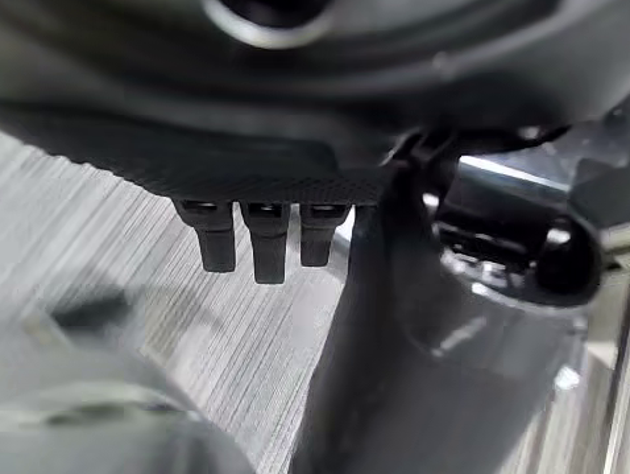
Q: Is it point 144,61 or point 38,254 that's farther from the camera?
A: point 38,254
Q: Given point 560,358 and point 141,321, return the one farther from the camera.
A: point 141,321
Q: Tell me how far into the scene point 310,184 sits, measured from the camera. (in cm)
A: 7.7
